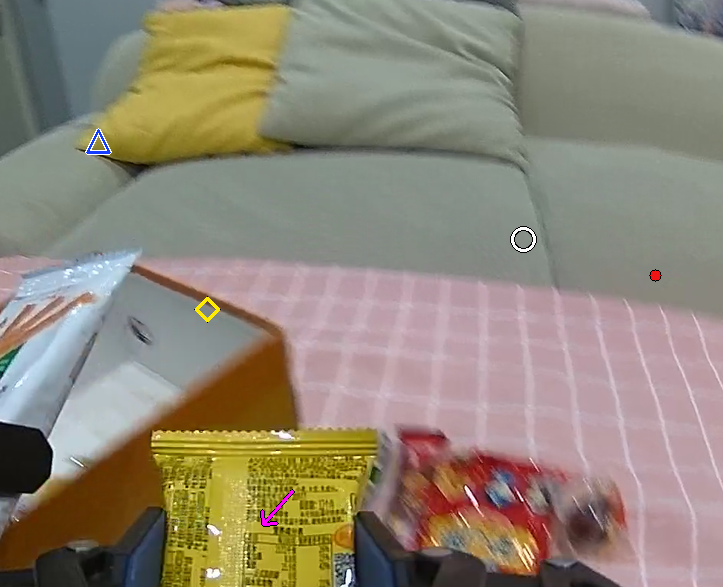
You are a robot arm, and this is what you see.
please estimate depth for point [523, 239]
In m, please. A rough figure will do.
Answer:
0.70 m
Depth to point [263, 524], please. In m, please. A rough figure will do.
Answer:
0.13 m
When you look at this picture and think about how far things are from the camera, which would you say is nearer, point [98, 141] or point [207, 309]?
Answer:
point [207, 309]
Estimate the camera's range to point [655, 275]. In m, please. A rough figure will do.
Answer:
0.61 m
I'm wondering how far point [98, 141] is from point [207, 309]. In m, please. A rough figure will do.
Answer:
0.81 m
